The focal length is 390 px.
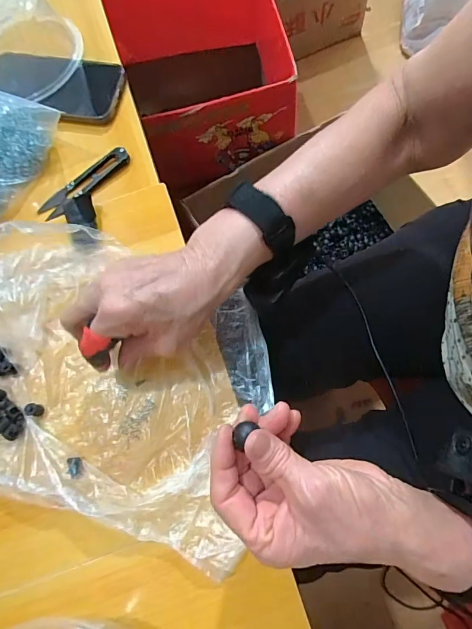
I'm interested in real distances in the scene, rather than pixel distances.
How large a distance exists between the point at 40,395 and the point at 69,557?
0.127m

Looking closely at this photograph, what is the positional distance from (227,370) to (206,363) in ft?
0.061

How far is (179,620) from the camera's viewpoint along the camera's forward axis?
277 millimetres

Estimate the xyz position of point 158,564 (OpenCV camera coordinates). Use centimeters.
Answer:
(-5.7, 18.5, 28.8)

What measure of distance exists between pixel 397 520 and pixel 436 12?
1214mm

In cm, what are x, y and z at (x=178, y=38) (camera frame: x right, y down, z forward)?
(-12.0, -58.5, 84.3)

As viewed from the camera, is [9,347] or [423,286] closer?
[9,347]

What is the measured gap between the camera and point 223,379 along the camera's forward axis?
0.320m

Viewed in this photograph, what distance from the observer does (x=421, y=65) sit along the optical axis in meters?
0.265

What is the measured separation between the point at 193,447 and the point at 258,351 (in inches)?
3.68

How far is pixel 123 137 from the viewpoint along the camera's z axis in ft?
1.338

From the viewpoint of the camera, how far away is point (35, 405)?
32.6 cm

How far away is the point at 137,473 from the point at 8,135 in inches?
13.09

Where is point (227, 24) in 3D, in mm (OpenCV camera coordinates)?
(-14, -607, 825)

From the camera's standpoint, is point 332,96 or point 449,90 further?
point 332,96

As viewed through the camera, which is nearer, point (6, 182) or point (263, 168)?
point (6, 182)

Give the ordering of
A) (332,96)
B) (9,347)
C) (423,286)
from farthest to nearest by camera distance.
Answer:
(332,96)
(423,286)
(9,347)

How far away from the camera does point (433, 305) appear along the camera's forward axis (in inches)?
15.46

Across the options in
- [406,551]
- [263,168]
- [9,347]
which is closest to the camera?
[406,551]

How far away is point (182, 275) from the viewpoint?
0.269 meters

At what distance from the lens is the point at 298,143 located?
2.339 ft

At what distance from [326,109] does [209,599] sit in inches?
45.06

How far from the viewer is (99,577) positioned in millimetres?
291
